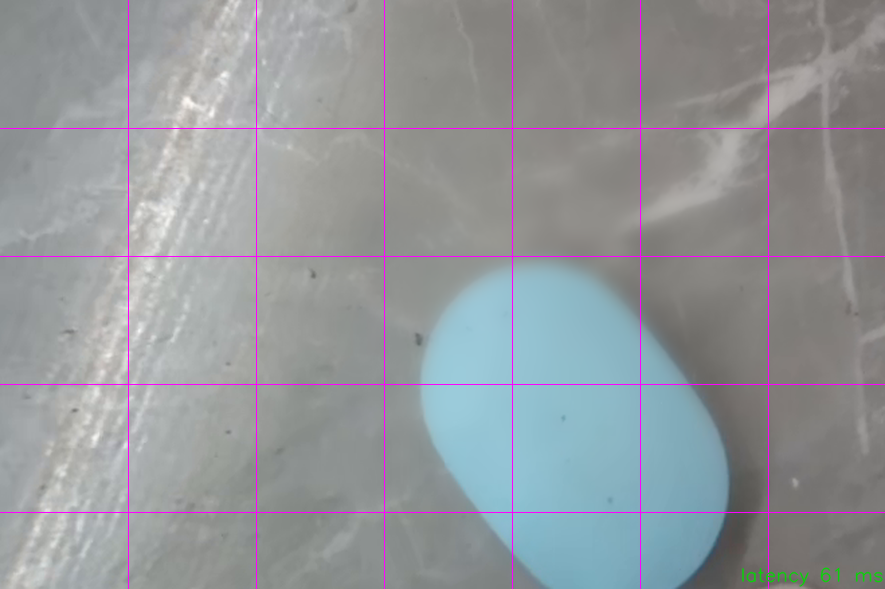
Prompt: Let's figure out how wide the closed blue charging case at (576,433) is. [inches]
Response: To grasp the closed blue charging case at (576,433), the gripper must open about 1.6 inches.

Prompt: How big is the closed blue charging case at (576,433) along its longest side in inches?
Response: The estimated length of the closed blue charging case at (576,433) is 2.3 inches.

